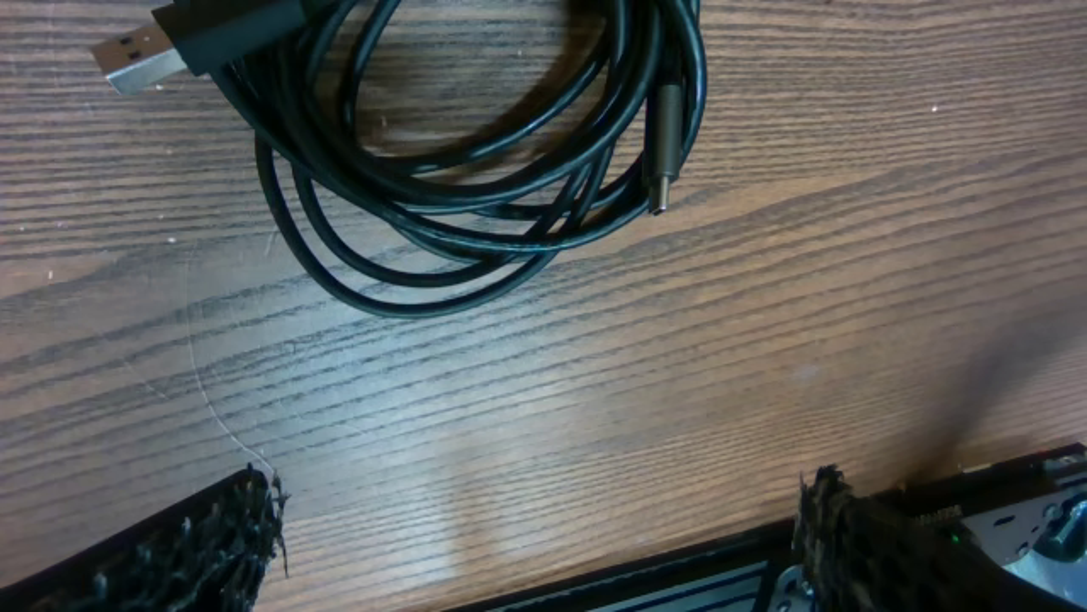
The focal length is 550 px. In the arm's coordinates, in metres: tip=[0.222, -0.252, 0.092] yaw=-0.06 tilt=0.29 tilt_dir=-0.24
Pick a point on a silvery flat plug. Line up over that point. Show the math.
Silvery flat plug: pixel (138, 62)
Going straight down, the gripper lands at: (459, 268)
Gap right in the picture ≈ -0.060 m
Gap up in the picture ≈ 0.066 m
Picture right, in the arm's axes = (cos(yaw), sin(yaw)) = (cos(-0.06), sin(-0.06)) = (0.998, -0.060)
Picture up, in the arm's axes = (-sin(yaw), cos(yaw)) = (0.060, 0.998)
Move = gap right × picture right + gap up × picture up = -0.060 × (0.998, -0.060) + 0.066 × (0.060, 0.998) = (-0.056, 0.069) m
Target = tip + move = (0.222, -0.252) + (-0.056, 0.069) = (0.166, -0.183) m
Distance to move = √((-0.056)² + 0.069²) = 0.089 m
Lined up before the move (within 0.02 m)? 0.089 ≥ 0.02, so no
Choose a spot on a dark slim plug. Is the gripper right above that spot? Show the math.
Dark slim plug: pixel (668, 145)
Going straight down, the gripper lands at: (459, 268)
Gap right in the picture ≈ 0.042 m
Gap up in the picture ≈ 0.048 m
Picture right, in the arm's axes = (cos(yaw), sin(yaw)) = (cos(-0.06), sin(-0.06)) = (0.998, -0.060)
Picture up, in the arm's axes = (-sin(yaw), cos(yaw)) = (0.060, 0.998)
Move = gap right × picture right + gap up × picture up = 0.042 × (0.998, -0.060) + 0.048 × (0.060, 0.998) = (0.045, 0.045) m
Target = tip + move = (0.222, -0.252) + (0.045, 0.045) = (0.267, -0.207) m
Distance to move = √(0.045² + 0.045²) = 0.064 m
Lined up (within 0.02 m)? 0.064 ≥ 0.02, so no
